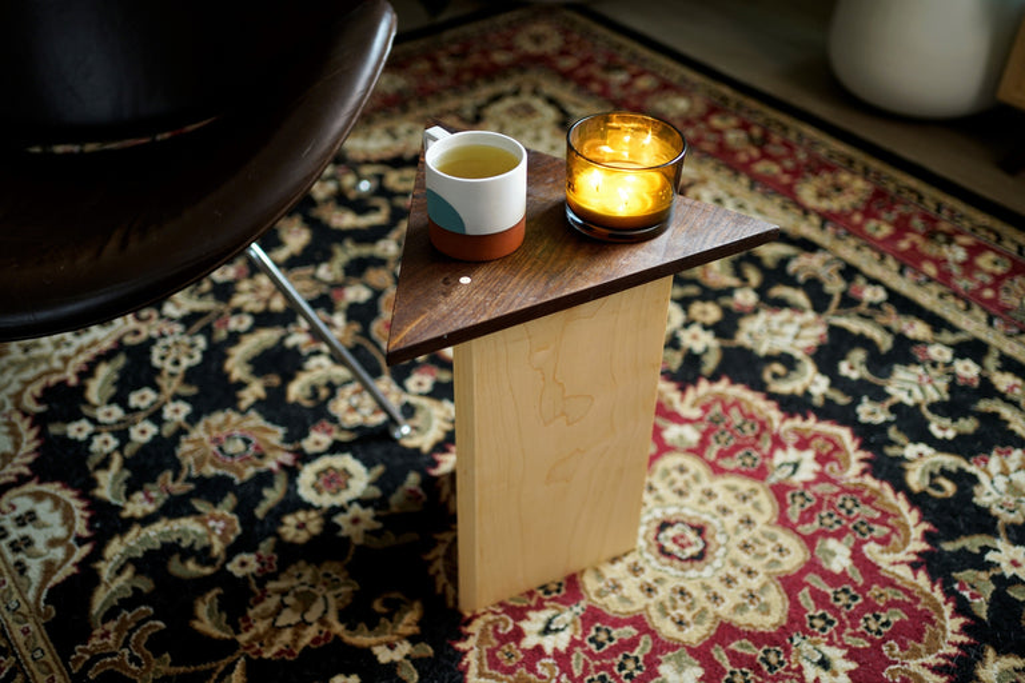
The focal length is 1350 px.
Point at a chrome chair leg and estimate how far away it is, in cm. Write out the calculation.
Location: (327, 336)
Edges: (250, 244), (409, 432)
Size in pixels = sqrt((409 - 250)^2 + (432 - 244)^2) = 246 px
Physical size: about 24.6 cm
Distance = focal length * physical size / size in pixels = 1350 * 24.6 / 246 = 135.0 cm
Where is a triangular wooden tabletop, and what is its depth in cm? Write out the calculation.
Location: (543, 266)
Edges: (397, 298), (776, 226)
Size in pixels = sqrt((776 - 397)^2 + (298 - 226)^2) = 386 px
Physical size: about 30.7 cm
Distance = focal length * physical size / size in pixels = 1350 * 30.7 / 386 = 107.4 cm
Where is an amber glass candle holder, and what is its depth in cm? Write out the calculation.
Location: (622, 175)
Edges: (607, 240), (635, 114)
Size in pixels = sqrt((635 - 607)^2 + (240 - 114)^2) = 129 px
Physical size: about 10.5 cm
Distance = focal length * physical size / size in pixels = 1350 * 10.5 / 129 = 109.9 cm
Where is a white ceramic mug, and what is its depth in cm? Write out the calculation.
Location: (475, 192)
Edges: (465, 131), (486, 259)
Size in pixels = sqrt((486 - 465)^2 + (259 - 131)^2) = 130 px
Physical size: about 10.3 cm
Distance = focal length * physical size / size in pixels = 1350 * 10.3 / 130 = 107.0 cm
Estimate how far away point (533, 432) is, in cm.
116.8
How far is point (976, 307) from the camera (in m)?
1.653
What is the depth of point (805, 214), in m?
1.833
